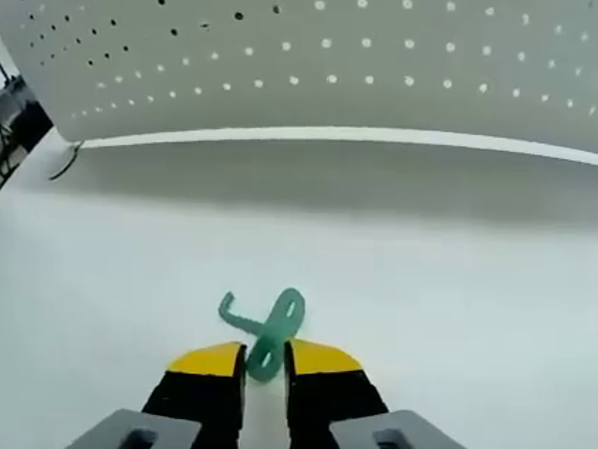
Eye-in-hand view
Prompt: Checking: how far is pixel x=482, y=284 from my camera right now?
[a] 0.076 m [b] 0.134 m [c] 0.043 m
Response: [b] 0.134 m

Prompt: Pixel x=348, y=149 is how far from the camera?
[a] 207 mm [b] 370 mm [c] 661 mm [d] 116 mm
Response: [a] 207 mm

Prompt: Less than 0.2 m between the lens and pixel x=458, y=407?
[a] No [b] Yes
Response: [b] Yes

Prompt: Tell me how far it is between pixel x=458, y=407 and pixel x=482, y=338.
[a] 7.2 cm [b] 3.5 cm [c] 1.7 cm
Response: [b] 3.5 cm

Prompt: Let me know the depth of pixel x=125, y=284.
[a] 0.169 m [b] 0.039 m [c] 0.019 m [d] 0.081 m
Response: [a] 0.169 m

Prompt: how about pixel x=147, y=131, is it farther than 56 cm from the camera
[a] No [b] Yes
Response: [a] No

